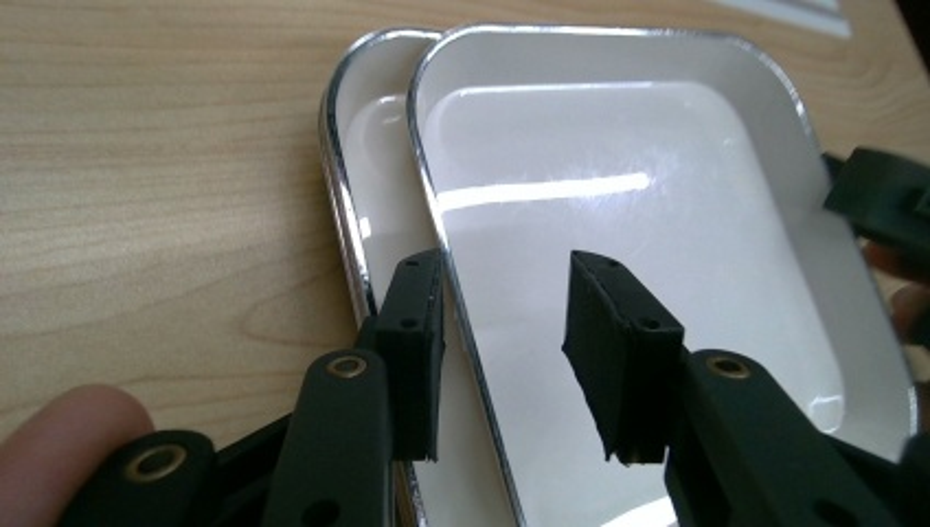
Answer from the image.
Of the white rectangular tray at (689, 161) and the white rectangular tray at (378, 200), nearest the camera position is the white rectangular tray at (378, 200).
